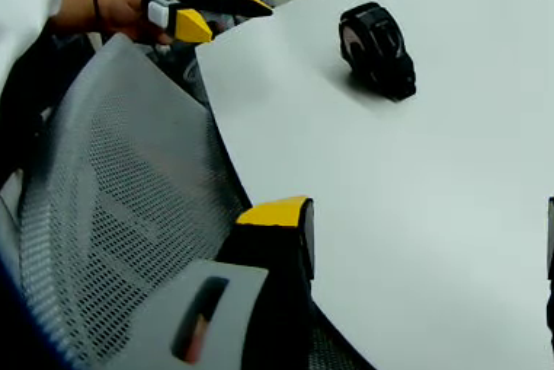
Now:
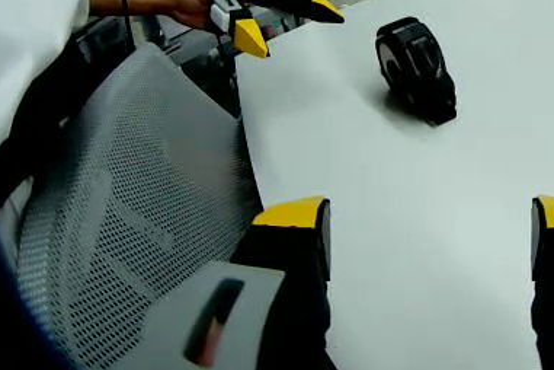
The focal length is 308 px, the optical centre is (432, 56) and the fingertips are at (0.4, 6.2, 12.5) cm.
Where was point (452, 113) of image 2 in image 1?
[412, 89]
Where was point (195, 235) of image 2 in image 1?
[185, 223]
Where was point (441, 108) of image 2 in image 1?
[402, 85]
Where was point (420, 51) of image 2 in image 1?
[383, 33]
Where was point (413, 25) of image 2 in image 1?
[375, 9]
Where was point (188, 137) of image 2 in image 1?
[163, 127]
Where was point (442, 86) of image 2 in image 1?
[403, 65]
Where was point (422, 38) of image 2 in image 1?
[384, 21]
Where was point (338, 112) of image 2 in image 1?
[302, 93]
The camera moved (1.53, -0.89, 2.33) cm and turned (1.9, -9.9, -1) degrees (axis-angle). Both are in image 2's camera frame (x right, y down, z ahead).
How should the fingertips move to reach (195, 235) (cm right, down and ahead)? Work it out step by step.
Match in image 1: (185, 223)
Lens distortion: large, but it has little effect on this depth
With the camera's turn undone = (185, 223) rotated by (-1.9, 9.9, 1) degrees = (257, 213)
Parallax in x = 257 − 195 = 62 px
Pixels from centre = 257 − 432 = -175 px
Depth = (focal length × move right − pixels from centre × move ahead) ÷ parallax = (308 × 1.53 − (-175) × 2.33) ÷ 62 = (471.24 − (-407.75)) ÷ 62 = 878.99 ÷ 62 = 14.2 cm
Right of the camera ≈ -16.9 cm
Down from the camera ≈ 12.7 cm
From the fingertips = (right, down, depth) − fingertips = (-16.9, 12.7, 14.2) − (0.4, 6.2, 12.5) = (-17.3, 6.5, 1.7) cm
Would closing now pinch that exact spot? no
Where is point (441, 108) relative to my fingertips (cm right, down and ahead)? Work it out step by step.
Match in image 1: (402, 85)
Lens distortion: small
With the camera's turn undone = (402, 85) rotated by (-1.9, 9.9, 1) degrees = (455, 95)
Parallax in x = 455 − 441 = 14 px
Pixels from centre = 455 − 432 = 23 px
Depth = (focal length × move right − pixels from centre × move ahead) ÷ parallax = (308 × 1.53 − 23 × 2.33) ÷ 14 = (471.24 − 53.59) ÷ 14 = 417.65 ÷ 14 = 29.8 cm
Right of the camera = (x − centre x) × depth ÷ focal length = (441 − 432) × 29.8 ÷ 308 = 0.9 cm
Down from the camera = (y − centre y) × depth ÷ focal length = (108 − 56) × 29.8 ÷ 308 = 5.0 cm
From the fingertips = (right, down, depth) − fingertips = (0.9, 5.0, 29.8) − (0.4, 6.2, 12.5) = (0.5, -1.2, 17.3) cm
Would closing now pinch that exact spot? no
